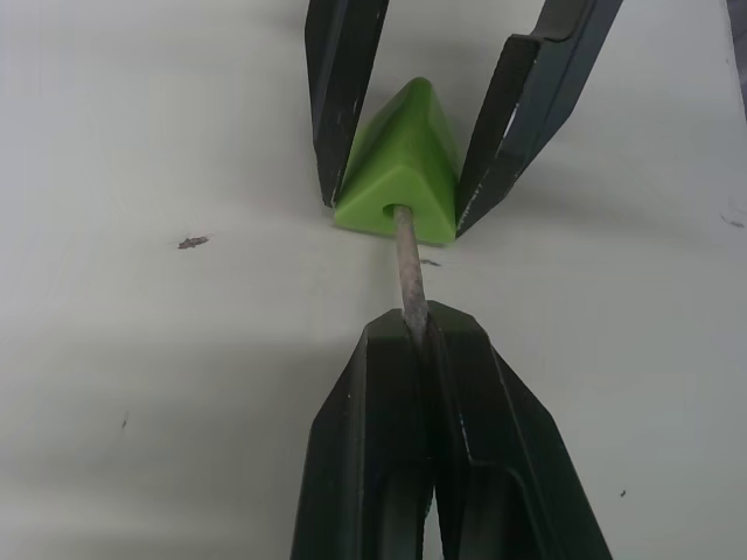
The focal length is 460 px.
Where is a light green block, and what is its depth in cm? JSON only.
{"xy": [403, 162], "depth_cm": 10.7}
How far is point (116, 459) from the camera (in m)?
0.100
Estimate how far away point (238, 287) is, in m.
0.121
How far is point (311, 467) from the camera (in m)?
0.061
